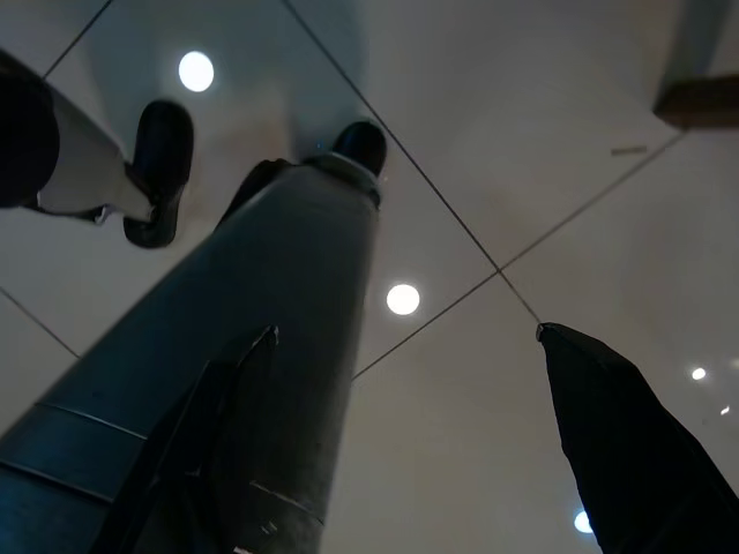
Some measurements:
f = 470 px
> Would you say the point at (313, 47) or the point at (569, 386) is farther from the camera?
point at (313, 47)
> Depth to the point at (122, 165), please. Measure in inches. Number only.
17.3
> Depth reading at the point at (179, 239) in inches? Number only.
24.3
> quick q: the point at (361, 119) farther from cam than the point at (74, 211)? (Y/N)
Y.
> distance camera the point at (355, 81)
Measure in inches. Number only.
21.7
